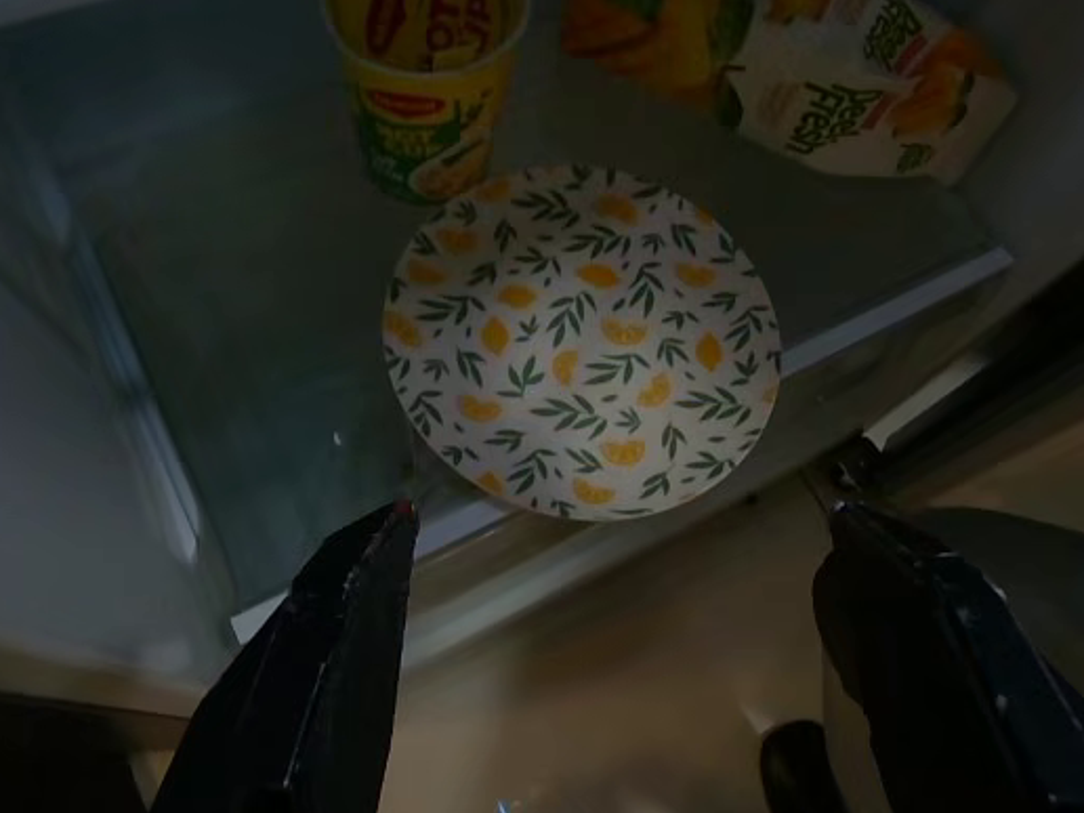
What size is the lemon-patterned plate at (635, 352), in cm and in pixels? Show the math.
Physical size ≈ 14.3 cm
Edge pixels: (386, 303), (776, 381)
Size in pixels = sqrt((776 - 386)^2 + (381 - 303)^2) = 398 px
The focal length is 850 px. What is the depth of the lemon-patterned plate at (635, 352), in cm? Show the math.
Depth = focal length * physical size / size in pixels = 850 * 14.3 / 398 = 30.5 cm
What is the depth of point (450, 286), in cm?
30.4
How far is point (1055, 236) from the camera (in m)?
0.32
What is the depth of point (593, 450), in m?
0.29
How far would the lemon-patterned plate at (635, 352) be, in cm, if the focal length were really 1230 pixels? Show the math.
Depth = focal length * physical size / size in pixels = 1230 * 14.3 / 398 = 44.2 cm
